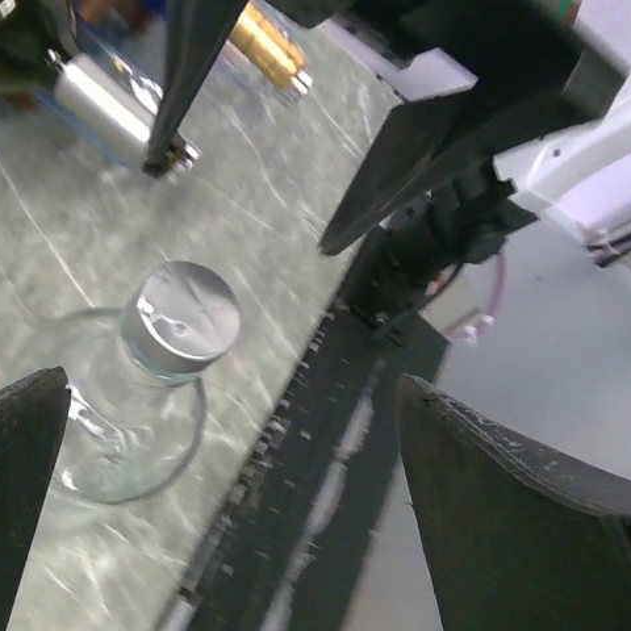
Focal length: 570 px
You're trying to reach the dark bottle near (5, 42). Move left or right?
left
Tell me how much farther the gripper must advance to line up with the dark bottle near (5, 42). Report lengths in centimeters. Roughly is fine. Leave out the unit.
20
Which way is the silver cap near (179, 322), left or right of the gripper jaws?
left
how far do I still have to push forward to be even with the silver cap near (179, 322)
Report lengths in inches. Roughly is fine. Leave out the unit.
1
